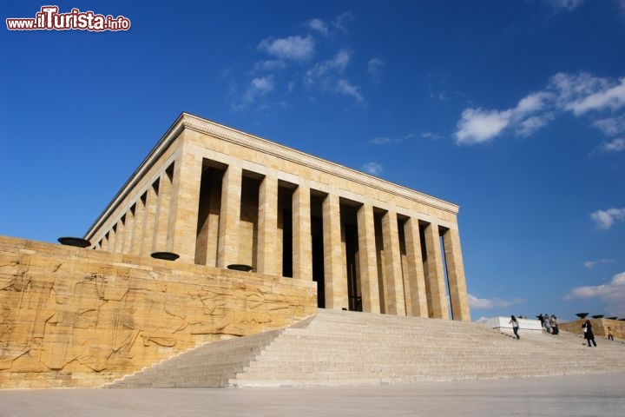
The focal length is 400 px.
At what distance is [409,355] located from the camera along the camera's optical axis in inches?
411

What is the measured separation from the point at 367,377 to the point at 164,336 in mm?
7172

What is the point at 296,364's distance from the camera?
812cm

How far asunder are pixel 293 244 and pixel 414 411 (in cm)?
1963

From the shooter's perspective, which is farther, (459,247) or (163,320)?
(459,247)

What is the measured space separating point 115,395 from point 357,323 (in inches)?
379

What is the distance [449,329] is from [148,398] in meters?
14.8

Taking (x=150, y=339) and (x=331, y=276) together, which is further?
(x=331, y=276)

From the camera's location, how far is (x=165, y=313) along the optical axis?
1267cm

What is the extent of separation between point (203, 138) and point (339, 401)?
18.5m

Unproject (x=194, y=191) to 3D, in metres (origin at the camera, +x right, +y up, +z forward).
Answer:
(-5.63, 0.81, 19.08)

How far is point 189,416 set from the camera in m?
2.47

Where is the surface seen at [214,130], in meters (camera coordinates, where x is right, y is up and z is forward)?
(-5.04, 4.01, 20.59)

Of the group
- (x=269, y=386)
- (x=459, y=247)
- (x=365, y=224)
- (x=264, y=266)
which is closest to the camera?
(x=269, y=386)

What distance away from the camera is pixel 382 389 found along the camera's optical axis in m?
5.43

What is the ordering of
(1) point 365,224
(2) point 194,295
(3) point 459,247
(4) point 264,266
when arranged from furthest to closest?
(3) point 459,247 → (1) point 365,224 → (4) point 264,266 → (2) point 194,295

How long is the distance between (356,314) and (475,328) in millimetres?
6869

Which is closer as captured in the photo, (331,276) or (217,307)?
(217,307)

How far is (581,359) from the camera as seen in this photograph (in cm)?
1439

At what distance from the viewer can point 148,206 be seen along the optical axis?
22.2 m

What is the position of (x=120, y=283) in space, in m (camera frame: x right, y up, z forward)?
(-5.88, -2.30, 12.19)

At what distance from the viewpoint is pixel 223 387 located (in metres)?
7.14

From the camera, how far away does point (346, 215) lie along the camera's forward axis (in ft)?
92.0
